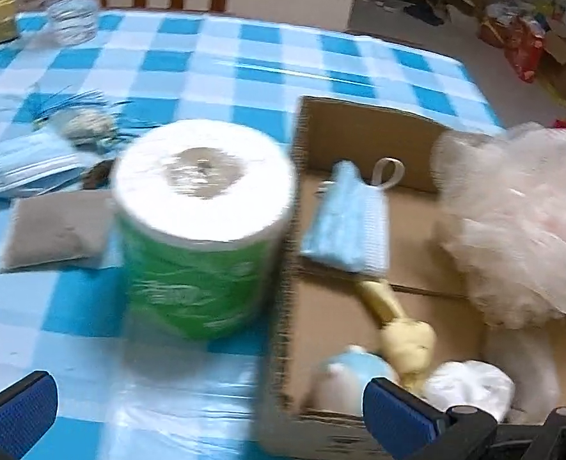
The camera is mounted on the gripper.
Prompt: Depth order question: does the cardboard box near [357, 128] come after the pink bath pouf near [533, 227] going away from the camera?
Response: Yep.

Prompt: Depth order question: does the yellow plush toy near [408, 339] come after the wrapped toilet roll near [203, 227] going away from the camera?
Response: Yep.

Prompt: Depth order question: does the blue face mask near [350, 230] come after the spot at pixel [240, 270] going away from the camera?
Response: Yep.

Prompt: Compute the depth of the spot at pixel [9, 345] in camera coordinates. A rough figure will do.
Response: 10 in.

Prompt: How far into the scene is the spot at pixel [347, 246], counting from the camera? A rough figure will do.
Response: 12 in.

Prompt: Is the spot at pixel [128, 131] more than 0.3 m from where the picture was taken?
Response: Yep.

